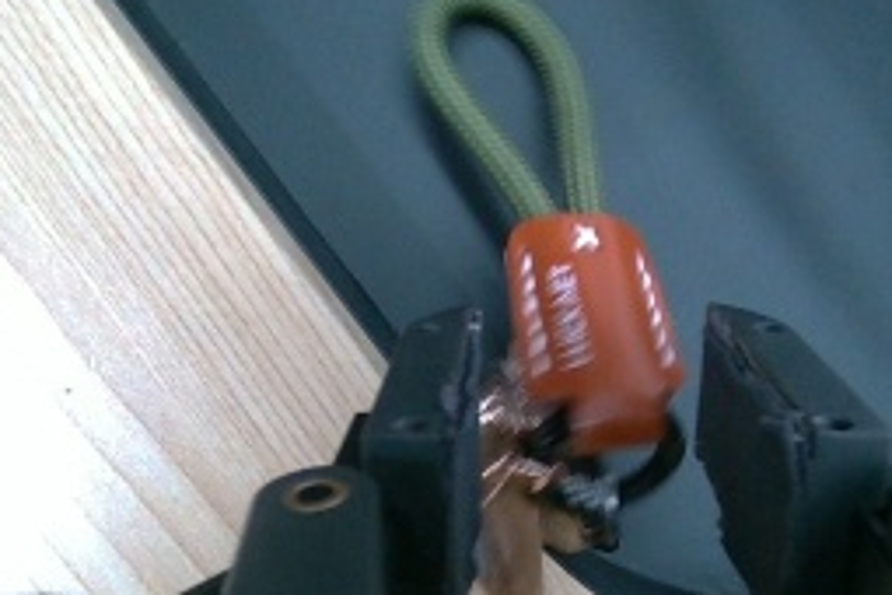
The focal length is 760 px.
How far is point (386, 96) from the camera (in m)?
0.16
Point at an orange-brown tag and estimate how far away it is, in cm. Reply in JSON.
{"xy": [592, 323], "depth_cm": 9.8}
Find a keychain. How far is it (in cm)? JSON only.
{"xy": [575, 393], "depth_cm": 9.8}
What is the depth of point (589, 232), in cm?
10.4
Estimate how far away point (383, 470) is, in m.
0.07
